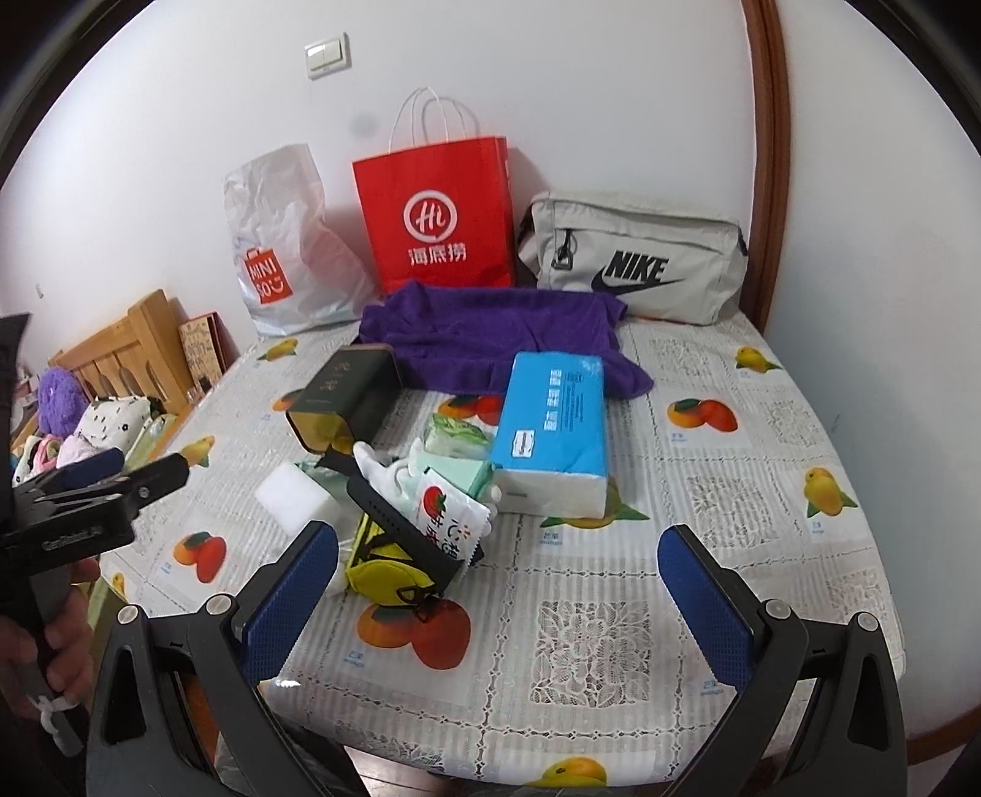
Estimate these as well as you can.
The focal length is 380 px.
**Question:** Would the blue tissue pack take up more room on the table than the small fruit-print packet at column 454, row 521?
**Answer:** yes

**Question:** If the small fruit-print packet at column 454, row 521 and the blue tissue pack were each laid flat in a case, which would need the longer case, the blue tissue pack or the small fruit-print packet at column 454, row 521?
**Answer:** the blue tissue pack

